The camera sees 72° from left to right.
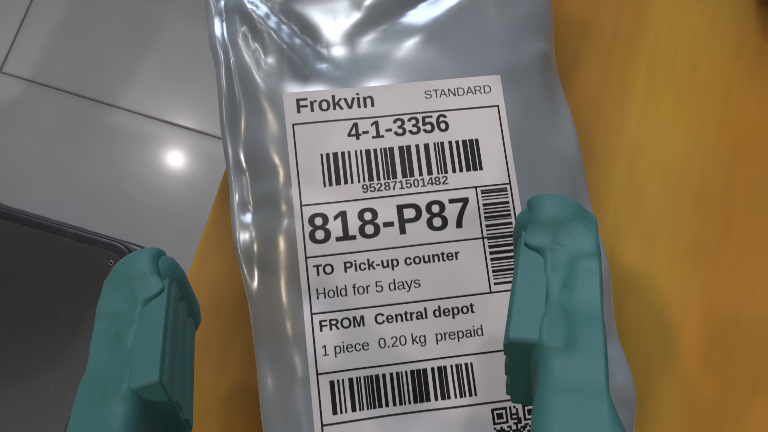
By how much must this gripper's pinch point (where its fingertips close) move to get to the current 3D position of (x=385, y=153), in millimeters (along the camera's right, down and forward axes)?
(8, -31, 59)

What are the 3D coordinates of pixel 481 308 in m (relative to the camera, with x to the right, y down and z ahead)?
(0.032, 0.030, 0.175)

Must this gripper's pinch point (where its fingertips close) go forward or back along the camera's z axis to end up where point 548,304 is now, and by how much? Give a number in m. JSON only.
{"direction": "back", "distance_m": 0.034}

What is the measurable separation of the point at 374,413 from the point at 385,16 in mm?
135

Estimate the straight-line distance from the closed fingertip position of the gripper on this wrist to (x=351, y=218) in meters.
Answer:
0.056

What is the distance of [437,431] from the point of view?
0.552 feet

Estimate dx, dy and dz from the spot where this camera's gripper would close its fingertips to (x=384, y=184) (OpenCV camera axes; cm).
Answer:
(0.8, -2.0, 5.7)

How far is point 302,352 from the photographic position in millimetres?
169

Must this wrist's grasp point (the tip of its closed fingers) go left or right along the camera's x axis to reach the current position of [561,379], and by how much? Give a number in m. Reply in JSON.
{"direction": "right", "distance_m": 0.033}

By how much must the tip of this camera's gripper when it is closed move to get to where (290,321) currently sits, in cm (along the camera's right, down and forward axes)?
(-2.2, 2.4, 4.9)

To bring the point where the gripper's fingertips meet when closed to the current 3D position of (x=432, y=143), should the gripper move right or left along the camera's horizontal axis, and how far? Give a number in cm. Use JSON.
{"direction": "right", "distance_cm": 2.4}

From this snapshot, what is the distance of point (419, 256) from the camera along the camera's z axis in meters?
0.176

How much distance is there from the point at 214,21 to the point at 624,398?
191 millimetres

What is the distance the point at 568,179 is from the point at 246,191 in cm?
11.2

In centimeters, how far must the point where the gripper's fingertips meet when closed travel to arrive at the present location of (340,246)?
5.3

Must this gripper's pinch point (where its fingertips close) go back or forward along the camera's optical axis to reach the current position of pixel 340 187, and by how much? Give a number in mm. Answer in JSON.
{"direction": "forward", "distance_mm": 56}

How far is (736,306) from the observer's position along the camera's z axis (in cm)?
21.6

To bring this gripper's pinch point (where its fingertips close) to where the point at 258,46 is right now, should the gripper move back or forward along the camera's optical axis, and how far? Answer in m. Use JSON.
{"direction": "forward", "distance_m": 0.063}

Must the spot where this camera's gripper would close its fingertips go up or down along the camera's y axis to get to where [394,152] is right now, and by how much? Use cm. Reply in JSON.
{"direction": "up", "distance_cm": 3.1}

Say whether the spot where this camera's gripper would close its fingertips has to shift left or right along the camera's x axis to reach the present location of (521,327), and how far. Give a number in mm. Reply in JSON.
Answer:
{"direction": "right", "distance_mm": 30}
